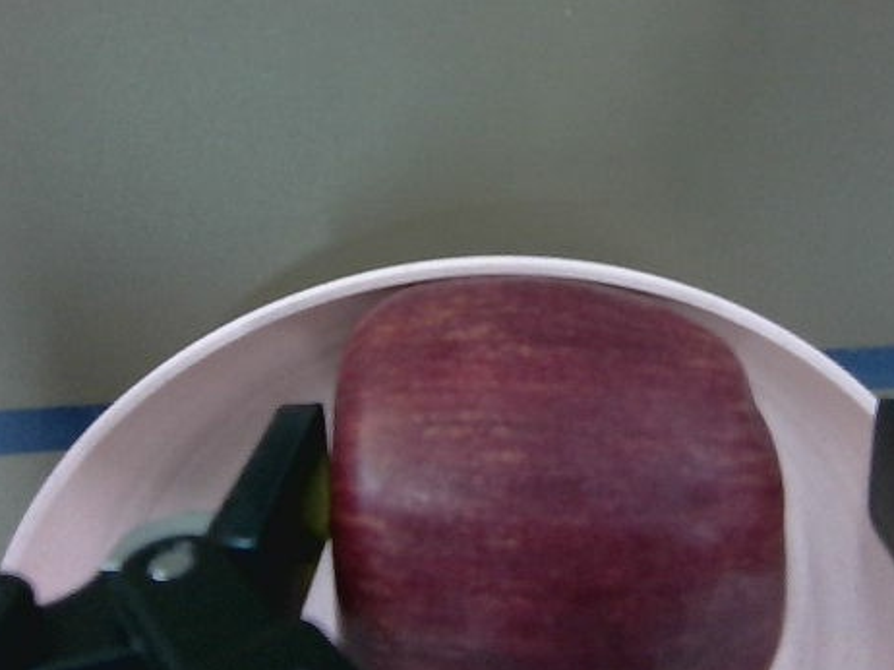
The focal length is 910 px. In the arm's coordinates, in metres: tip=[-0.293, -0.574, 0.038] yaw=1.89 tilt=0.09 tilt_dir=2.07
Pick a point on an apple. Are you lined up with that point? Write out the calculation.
Apple: at (554, 485)
Going straight down, the gripper lands at: (597, 429)
Error right in the picture ≈ -0.010 m
Error up in the picture ≈ 0.008 m, ignoring height (the point only appears below the landing spot because of the viewpoint)
Picture right, in the arm's axes = (cos(yaw), sin(yaw)) = (cos(1.89), sin(1.89)) = (-0.314, 0.949)
Picture up, in the arm's axes = (-sin(yaw), cos(yaw)) = (-0.949, -0.314)
Move = error right · picture right + error up · picture up = -0.010 · (-0.314, 0.949) + 0.008 · (-0.949, -0.314) = (-0.004, -0.012) m
Target = tip + move = (-0.293, -0.574) + (-0.004, -0.012) = (-0.297, -0.586) m
Length of the move = √((-0.004)² + (-0.012)²) = 0.013 m
Lined up (within 0.02 m)? 0.013 < 0.02, so yes
